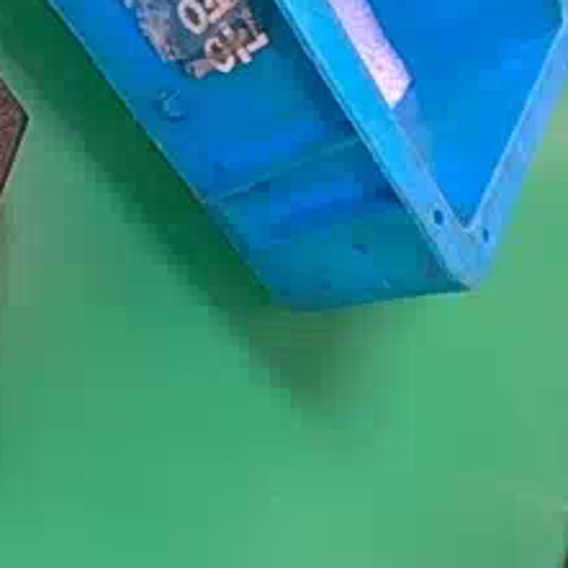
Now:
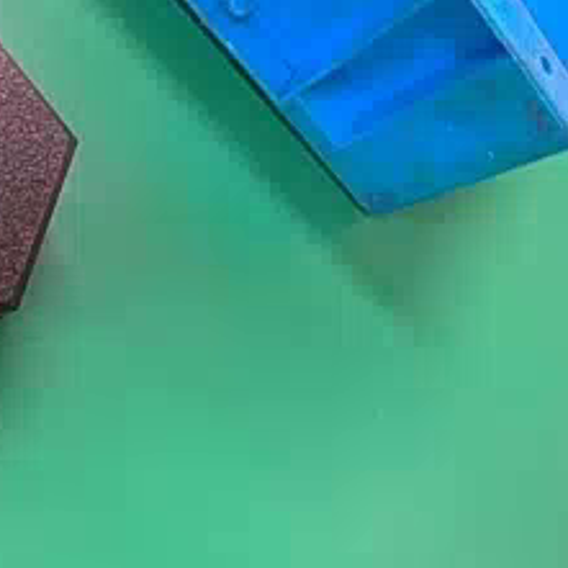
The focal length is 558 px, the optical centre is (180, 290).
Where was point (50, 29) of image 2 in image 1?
out of view
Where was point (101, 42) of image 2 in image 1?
hidden
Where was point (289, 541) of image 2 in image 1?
out of view
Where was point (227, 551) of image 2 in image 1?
out of view
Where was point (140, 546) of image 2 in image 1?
out of view
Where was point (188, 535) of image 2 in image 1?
out of view
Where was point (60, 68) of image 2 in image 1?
out of view
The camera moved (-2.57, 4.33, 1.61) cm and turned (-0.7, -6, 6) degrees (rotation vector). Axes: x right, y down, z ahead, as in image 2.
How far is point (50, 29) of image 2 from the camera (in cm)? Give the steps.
Same point in image 1: out of view, so can't triangulate
Estimated depth ≈ 24.3 cm
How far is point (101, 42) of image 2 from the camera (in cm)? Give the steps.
Same point in image 1: hidden, so can't triangulate
Estimated depth ≈ 25.4 cm
